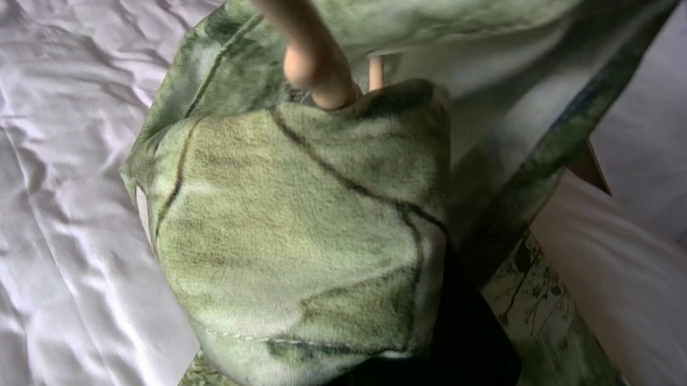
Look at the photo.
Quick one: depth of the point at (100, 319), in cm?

30.8 cm

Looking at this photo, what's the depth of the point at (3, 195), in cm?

35.6 cm

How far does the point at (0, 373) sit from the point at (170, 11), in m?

0.517 m

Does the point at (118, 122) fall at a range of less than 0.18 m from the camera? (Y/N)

N

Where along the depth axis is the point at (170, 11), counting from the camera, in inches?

23.1 in

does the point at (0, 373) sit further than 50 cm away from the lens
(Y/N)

N

